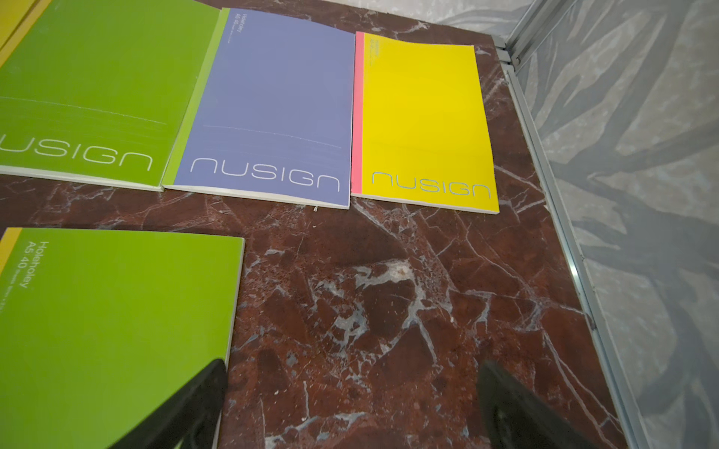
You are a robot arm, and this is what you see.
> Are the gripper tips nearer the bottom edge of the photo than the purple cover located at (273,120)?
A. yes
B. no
A. yes
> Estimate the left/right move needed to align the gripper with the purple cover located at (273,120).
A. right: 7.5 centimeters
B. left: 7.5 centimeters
B. left: 7.5 centimeters
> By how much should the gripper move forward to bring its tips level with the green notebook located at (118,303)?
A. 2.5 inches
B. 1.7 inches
A. 2.5 inches
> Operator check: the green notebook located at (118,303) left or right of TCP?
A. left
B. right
A. left
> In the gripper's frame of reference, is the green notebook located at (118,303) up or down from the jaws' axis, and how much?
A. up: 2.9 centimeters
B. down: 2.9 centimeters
B. down: 2.9 centimeters
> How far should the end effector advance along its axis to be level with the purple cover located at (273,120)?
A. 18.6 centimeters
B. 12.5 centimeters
A. 18.6 centimeters
